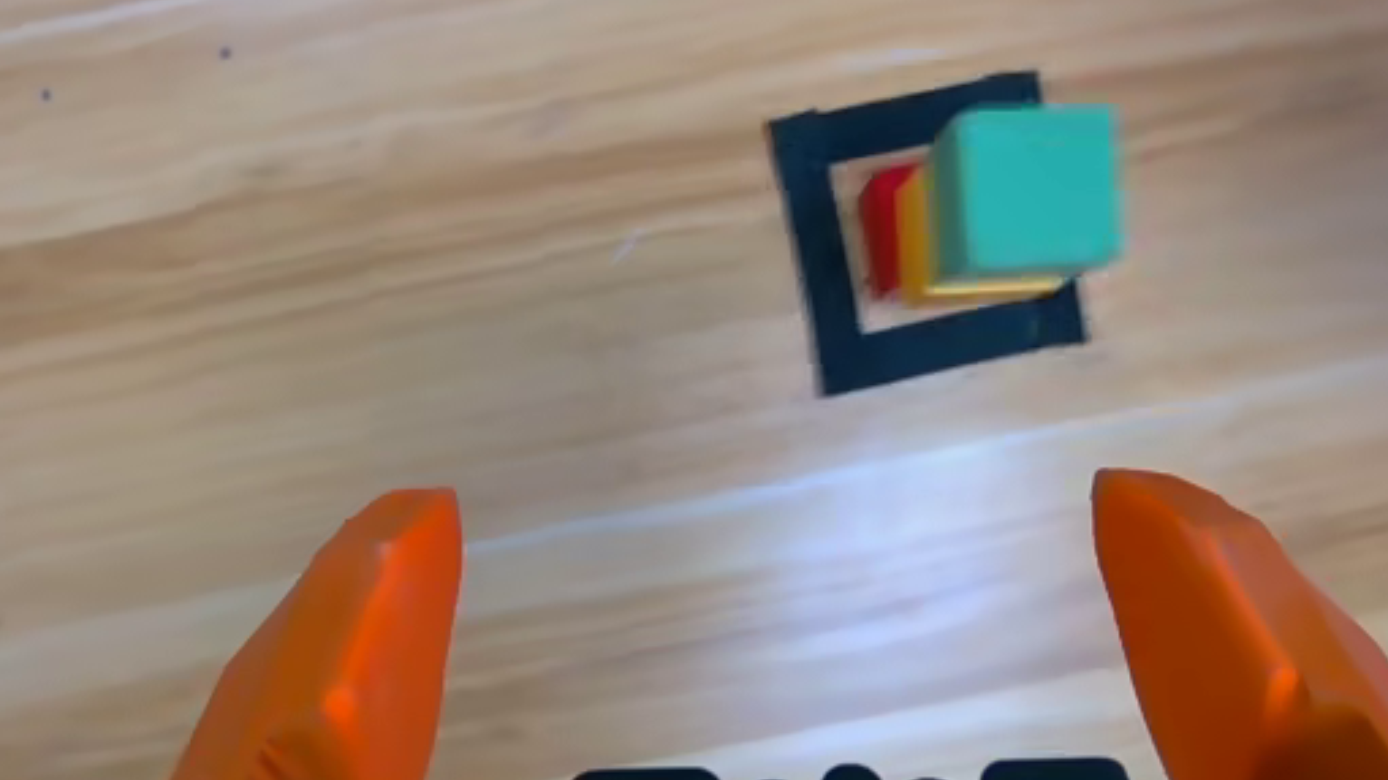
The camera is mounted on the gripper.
The teal-green cube is at a depth of 27.2 centimeters.
The estimated width of the teal-green cube is 4.7 centimeters.
